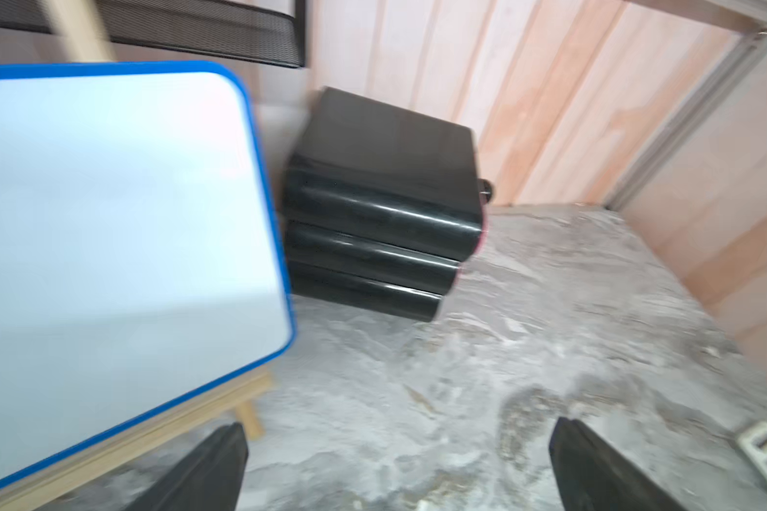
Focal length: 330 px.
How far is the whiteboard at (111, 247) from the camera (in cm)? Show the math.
Physical span ≈ 19.8 cm
Opposite edges: (108, 64), (116, 432)
Span in pixels = √((116 − 108)² + (432 − 64)²) = 368 px
Depth = focal length × physical span / span in pixels = 330 × 19.8 / 368 = 17.8 cm
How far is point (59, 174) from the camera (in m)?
0.15
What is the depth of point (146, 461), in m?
0.28
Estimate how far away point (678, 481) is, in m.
0.38
